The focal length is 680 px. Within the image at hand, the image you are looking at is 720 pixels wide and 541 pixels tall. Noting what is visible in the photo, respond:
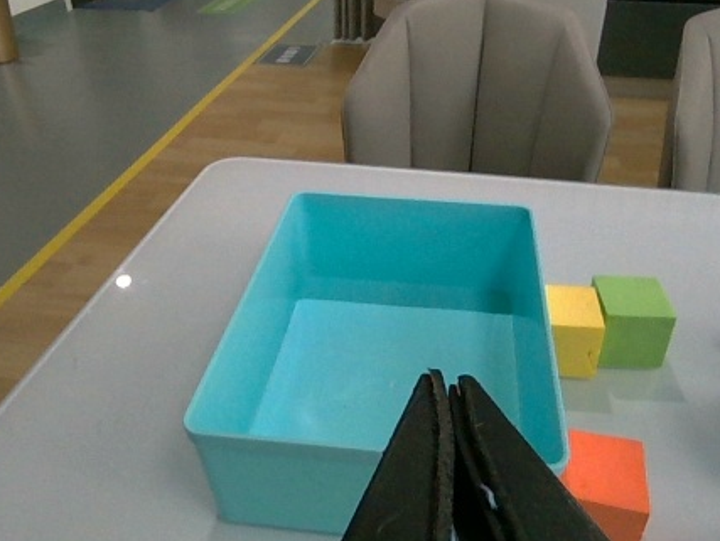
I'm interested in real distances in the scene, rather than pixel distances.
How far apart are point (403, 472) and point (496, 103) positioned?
1.041m

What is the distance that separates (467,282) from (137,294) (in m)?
0.356

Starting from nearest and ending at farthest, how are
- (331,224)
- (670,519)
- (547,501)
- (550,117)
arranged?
(547,501), (670,519), (331,224), (550,117)

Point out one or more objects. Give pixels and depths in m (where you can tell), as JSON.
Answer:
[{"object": "orange cube", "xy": [597, 486], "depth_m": 0.434}, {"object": "turquoise bin", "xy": [348, 466]}]

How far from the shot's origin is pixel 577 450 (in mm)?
458

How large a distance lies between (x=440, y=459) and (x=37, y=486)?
1.757 ft

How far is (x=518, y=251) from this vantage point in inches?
25.74

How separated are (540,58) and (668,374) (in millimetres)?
577

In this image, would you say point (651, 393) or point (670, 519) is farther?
point (651, 393)

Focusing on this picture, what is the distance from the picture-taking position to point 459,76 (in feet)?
3.417

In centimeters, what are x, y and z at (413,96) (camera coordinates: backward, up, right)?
(-106.4, 27.7, 8.6)

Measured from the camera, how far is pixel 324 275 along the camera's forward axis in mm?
731

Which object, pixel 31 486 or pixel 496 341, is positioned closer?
pixel 31 486

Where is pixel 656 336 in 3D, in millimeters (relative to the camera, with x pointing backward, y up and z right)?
(-586, -58, 262)

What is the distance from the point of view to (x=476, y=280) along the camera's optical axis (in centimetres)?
70.1

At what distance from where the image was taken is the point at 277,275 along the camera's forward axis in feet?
2.049

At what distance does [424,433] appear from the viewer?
83mm

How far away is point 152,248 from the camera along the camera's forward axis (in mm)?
817
